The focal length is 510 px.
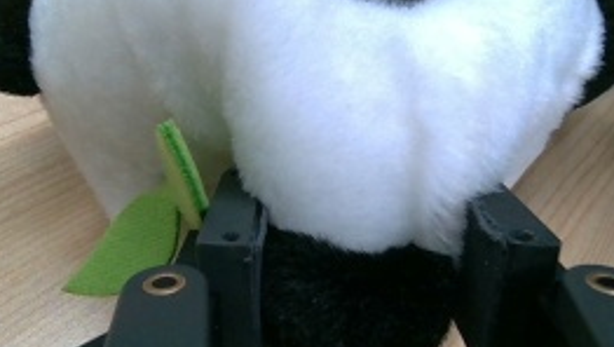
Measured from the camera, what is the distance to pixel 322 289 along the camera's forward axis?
0.290 ft

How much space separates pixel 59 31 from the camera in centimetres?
11.5

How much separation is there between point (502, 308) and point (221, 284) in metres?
0.04

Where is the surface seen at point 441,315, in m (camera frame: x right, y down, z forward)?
(0.024, 0.025, 0.088)

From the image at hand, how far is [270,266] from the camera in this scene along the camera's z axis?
83 millimetres

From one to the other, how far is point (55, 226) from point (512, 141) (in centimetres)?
12.1

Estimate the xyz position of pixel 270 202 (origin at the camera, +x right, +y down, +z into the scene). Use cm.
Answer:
(-0.6, 0.5, 8.7)

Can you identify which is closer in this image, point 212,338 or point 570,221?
point 212,338

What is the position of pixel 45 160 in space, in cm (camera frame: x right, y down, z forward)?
(-8.0, -0.4, 15.4)

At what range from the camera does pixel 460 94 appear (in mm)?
92

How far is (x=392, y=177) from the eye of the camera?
94mm

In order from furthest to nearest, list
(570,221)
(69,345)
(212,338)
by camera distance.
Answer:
(570,221), (69,345), (212,338)

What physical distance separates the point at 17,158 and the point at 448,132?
127 mm

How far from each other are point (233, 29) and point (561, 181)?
165 millimetres

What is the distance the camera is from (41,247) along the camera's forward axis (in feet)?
0.45

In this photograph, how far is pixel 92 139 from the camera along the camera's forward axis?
0.13 metres

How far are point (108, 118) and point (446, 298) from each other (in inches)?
3.38

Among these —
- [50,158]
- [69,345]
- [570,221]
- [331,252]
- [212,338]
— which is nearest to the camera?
[212,338]

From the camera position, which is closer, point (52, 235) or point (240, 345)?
point (240, 345)

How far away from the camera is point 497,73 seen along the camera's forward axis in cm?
9.3

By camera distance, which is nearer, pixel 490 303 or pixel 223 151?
pixel 490 303

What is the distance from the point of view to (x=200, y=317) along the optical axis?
0.06 metres

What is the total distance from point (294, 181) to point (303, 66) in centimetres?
2.0
